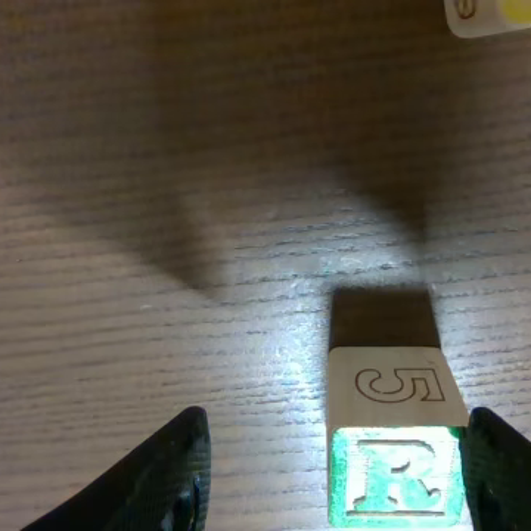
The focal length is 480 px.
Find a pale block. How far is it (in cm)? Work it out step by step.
Location: (396, 415)
Edge pixels: (328, 437), (457, 437)
Span in the image = 457 - 328 = 129 px
Real span ≈ 2.7 cm
Distance from the camera = focal length * real span / span in the image = 480 * 2.7 / 129 = 10.0 cm
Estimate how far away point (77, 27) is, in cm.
9.4
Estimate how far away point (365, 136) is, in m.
0.10
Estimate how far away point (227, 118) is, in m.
0.10
